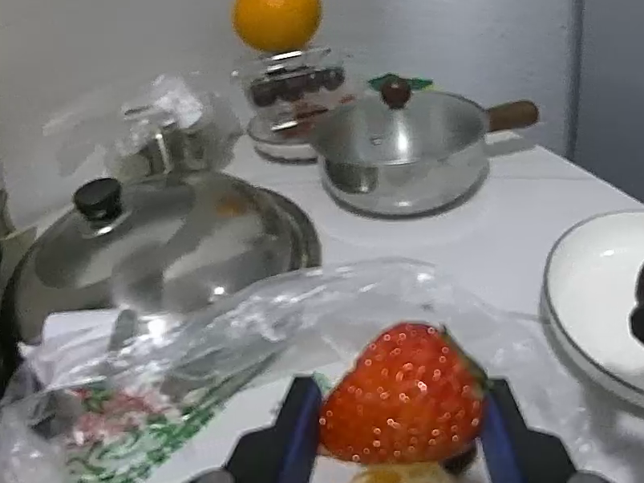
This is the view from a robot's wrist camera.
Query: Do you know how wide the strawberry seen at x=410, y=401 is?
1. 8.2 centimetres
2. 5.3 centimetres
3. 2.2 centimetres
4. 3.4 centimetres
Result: 4
